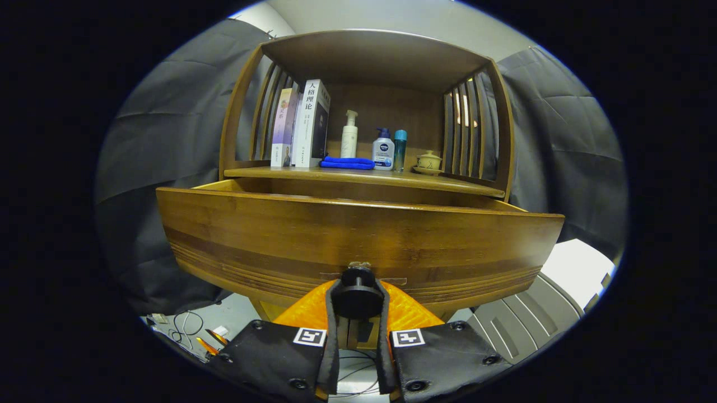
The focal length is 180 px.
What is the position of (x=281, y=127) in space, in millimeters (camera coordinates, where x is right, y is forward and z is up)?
(-195, 364, 222)

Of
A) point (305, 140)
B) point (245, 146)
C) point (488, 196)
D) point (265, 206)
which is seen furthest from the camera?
point (245, 146)

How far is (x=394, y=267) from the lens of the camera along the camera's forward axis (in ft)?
0.470

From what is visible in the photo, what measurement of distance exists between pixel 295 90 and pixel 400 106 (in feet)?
1.203

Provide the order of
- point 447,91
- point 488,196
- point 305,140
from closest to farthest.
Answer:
point 488,196 → point 305,140 → point 447,91

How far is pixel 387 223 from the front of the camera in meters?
0.134

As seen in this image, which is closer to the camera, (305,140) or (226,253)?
(226,253)

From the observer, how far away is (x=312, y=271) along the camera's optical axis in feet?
0.465

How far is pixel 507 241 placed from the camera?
139 millimetres

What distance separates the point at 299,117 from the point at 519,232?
0.475 metres

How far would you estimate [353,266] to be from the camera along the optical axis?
14.1cm

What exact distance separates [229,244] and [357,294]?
0.424ft

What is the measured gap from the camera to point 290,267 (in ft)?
0.462

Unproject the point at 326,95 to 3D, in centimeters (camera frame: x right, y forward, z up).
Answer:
(-10.7, 42.3, 37.5)

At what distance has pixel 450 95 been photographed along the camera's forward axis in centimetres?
47.1

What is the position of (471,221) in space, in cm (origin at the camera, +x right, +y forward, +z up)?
(9.0, 13.5, -1.2)

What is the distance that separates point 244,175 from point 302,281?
243mm

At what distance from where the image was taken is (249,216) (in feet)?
0.430

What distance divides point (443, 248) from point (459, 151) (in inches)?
17.14

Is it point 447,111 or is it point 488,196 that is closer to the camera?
point 488,196

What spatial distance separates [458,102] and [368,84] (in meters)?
0.323

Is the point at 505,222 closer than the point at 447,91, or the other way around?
the point at 505,222

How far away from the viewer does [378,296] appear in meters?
0.109
